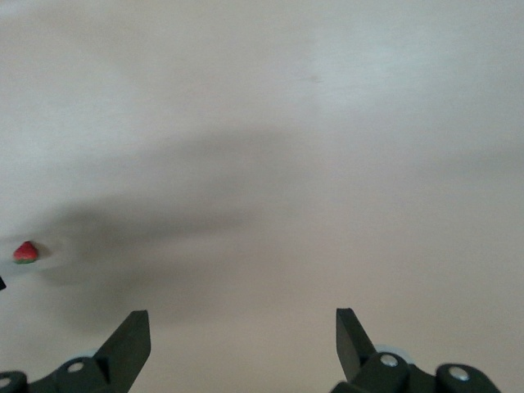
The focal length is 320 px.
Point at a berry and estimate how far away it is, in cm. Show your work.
Position in the image: (25, 253)
Endpoints: (17, 263), (34, 246)
Span in pixels = √((34 - 17)² + (263 - 246)²) = 24 px
Real span ≈ 4.0 cm
Distance = focal length × real span / span in pixels = 320 × 4.0 / 24 = 53.3 cm
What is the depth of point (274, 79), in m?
0.442
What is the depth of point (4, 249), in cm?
54.3
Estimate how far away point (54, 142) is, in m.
0.487
